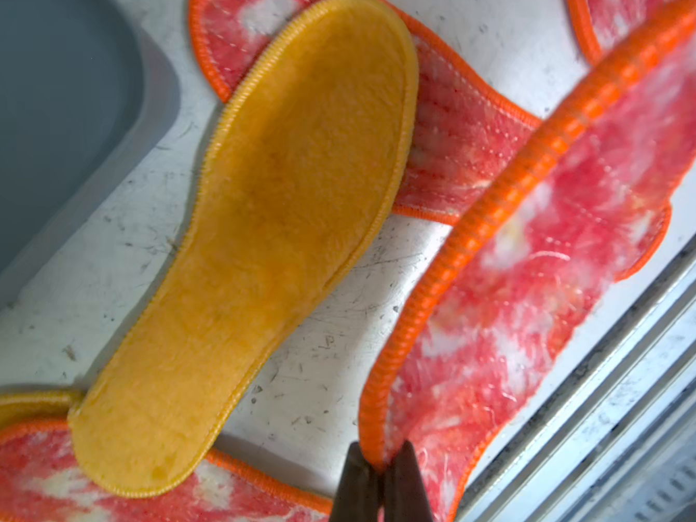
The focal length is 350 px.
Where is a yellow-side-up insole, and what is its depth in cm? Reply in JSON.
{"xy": [307, 154], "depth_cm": 14.7}
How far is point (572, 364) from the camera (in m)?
0.207
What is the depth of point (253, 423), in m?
0.196
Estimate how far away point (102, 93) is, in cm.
14.4
